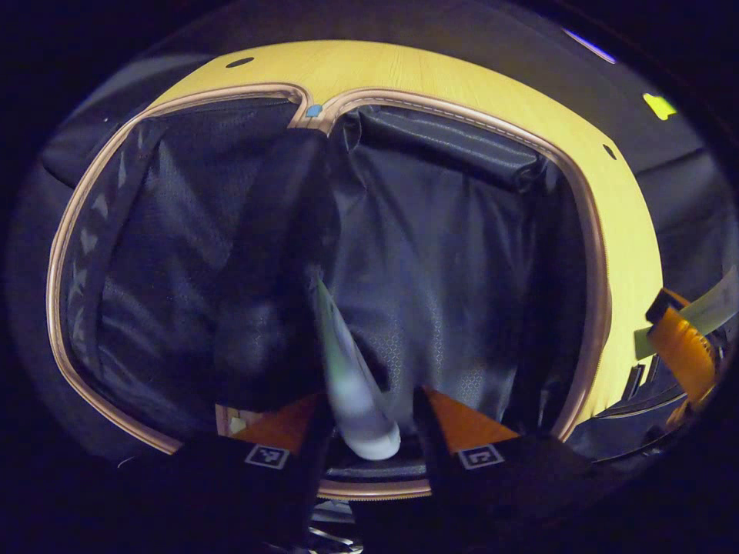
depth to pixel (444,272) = 18.5 cm
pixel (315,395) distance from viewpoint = 12.4 cm
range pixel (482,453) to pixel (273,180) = 16.8 cm
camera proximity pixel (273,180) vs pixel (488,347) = Pixel (273,180)
